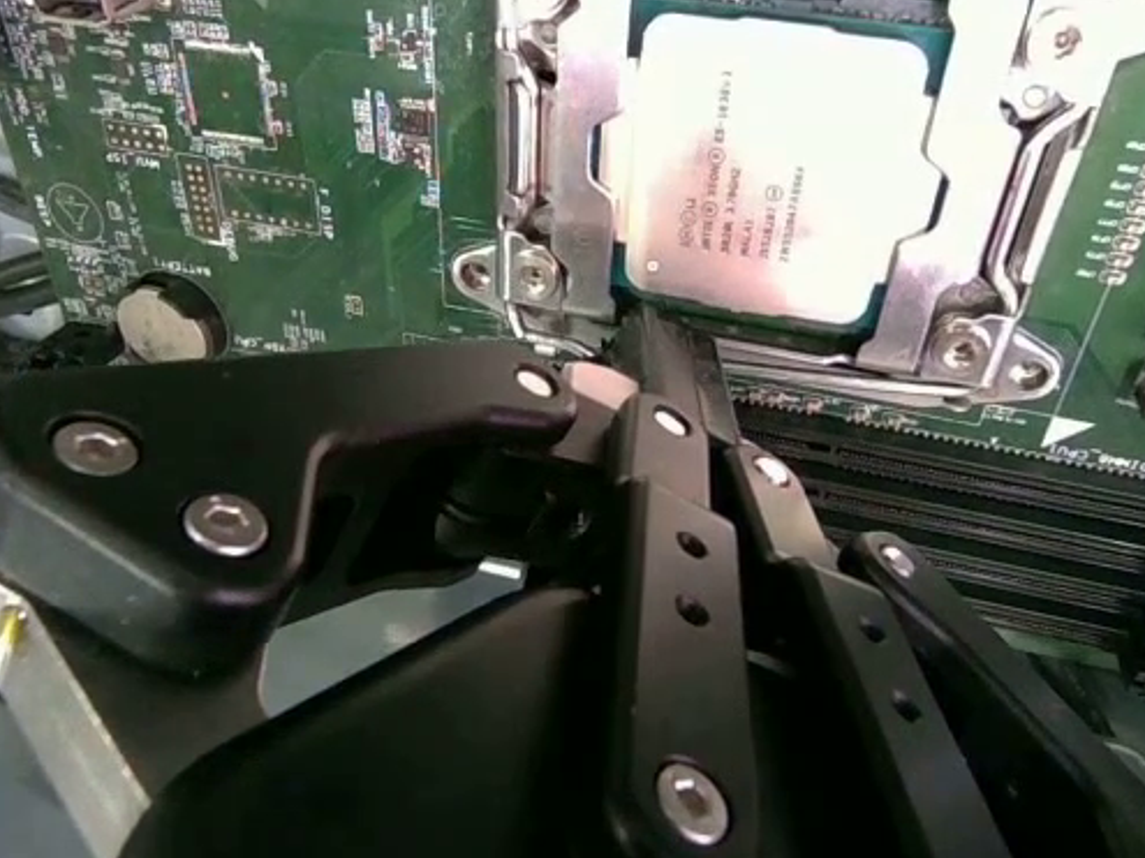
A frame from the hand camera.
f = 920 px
Input: Laying a cloth over one half of the frame, right or left, which half leaves the cpu uncovered?
A. left
B. right
Output: A
Input: Suppose the image were accidentally flipped left-to-right. On which side of centre would the cpu then be, right or left?
A. left
B. right
Output: A
Input: To hold on to the green motherboard at pixel (257, 98) for as long as possible while panning, which way should the camera go, left or right?
A. left
B. right
Output: A
